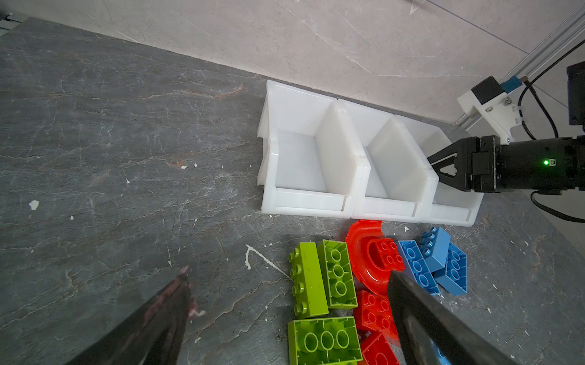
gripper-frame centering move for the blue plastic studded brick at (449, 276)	right: 8.6 inches, then down: 6.1 inches
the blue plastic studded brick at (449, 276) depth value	11.0 inches
